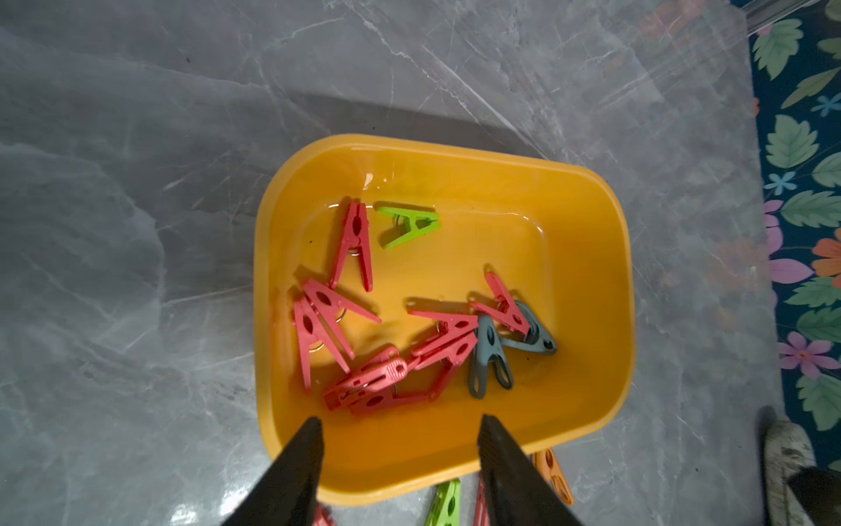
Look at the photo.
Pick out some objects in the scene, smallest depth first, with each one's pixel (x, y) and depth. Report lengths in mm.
1. red clothespin: [310, 331], 183 mm
2. red clothespin: [386, 368], 184 mm
3. red clothespin: [325, 301], 189 mm
4. red clothespin: [388, 398], 195 mm
5. red clothespin: [355, 232], 200 mm
6. green clothespin: [408, 218], 213 mm
7. red clothespin: [452, 327], 214 mm
8. red clothespin: [456, 353], 218 mm
9. red clothespin: [457, 351], 219 mm
10. gray clothespin: [489, 347], 222 mm
11. red clothespin: [509, 314], 233 mm
12. gray clothespin: [538, 339], 239 mm
13. yellow plastic bin: [556, 234], 256 mm

